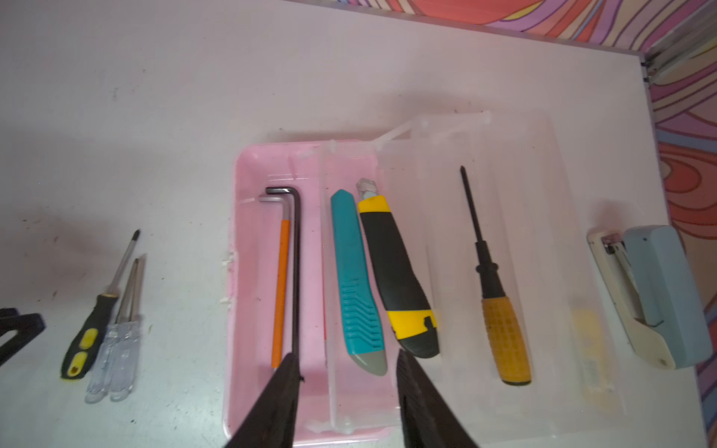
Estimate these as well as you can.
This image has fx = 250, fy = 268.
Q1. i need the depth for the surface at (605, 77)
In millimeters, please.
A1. about 402 millimeters

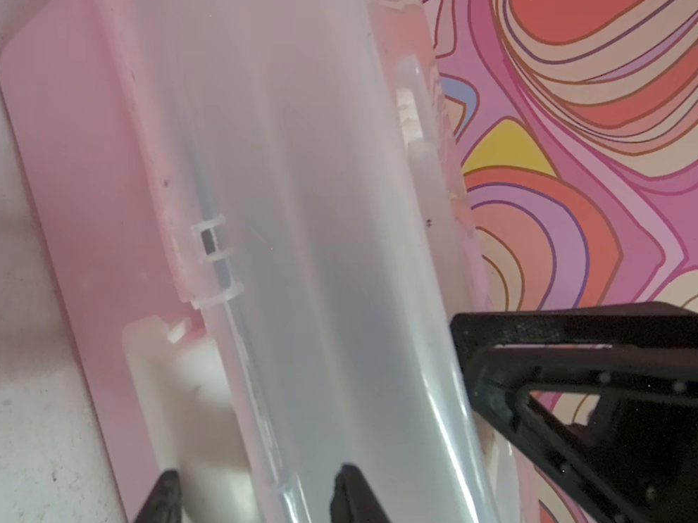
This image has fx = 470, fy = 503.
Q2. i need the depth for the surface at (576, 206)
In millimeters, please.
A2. about 668 millimeters

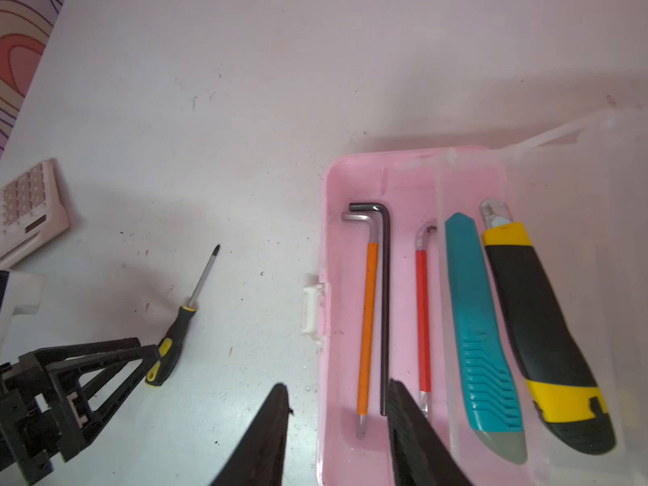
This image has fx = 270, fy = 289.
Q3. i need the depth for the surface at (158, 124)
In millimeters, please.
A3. about 393 millimeters

